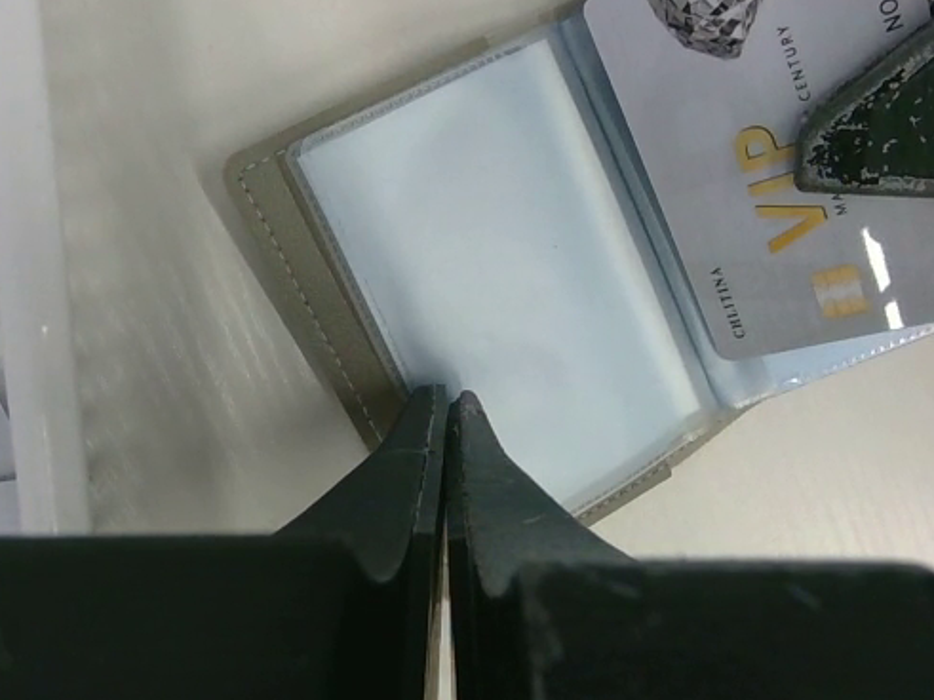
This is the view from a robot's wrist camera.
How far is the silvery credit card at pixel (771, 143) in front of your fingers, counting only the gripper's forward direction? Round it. Roughly 3 cm.
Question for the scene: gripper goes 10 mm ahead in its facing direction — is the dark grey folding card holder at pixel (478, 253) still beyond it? yes
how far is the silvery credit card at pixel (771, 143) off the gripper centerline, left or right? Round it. Close to 6 cm right.
